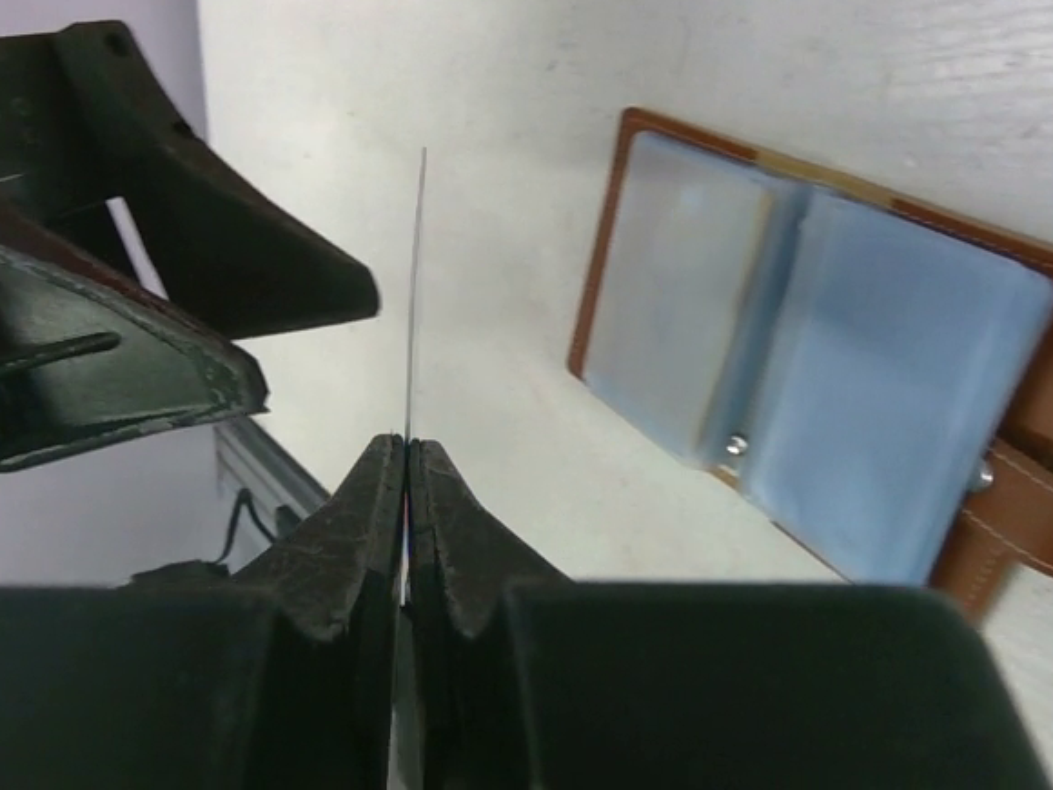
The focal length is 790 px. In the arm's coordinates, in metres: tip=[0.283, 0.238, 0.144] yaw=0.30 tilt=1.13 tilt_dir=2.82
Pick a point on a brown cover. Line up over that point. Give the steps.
Brown cover: at (1044, 518)
Where the gripper would land: (820, 345)
Error right in the picture ≈ 0.059 m
Error up in the picture ≈ -0.021 m
Picture right, in the arm's axes = (cos(yaw), sin(yaw)) = (cos(0.30), sin(0.30)) = (0.955, 0.296)
Picture up, in the arm's axes = (-sin(yaw), cos(yaw)) = (-0.296, 0.955)
Move = error right × picture right + error up × picture up = 0.059 × (0.955, 0.296) + (-0.021) × (-0.296, 0.955) = (0.063, -0.003) m
Goal = tip + move = (0.283, 0.238) + (0.063, -0.003) = (0.346, 0.235) m
Length of the move = √(0.063² + (-0.003)²) = 0.063 m
Lined up to begin with (within 0.02 m)? 0.063 ≥ 0.02, so no
